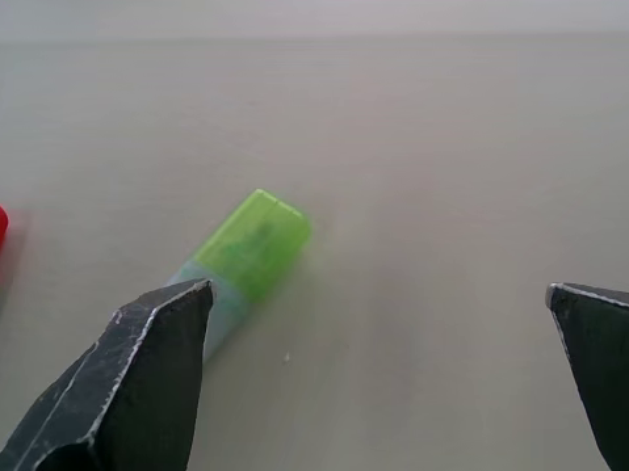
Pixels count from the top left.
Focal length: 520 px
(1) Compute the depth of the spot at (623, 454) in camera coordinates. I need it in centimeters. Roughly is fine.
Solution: 8 cm.
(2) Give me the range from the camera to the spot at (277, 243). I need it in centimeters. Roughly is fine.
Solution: 17 cm.
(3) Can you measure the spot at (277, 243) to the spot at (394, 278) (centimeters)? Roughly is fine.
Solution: 4 cm.
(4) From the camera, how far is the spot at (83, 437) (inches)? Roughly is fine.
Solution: 2 in.
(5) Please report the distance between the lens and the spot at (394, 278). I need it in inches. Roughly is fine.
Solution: 7 in.
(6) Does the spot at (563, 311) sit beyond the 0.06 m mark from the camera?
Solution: Yep.
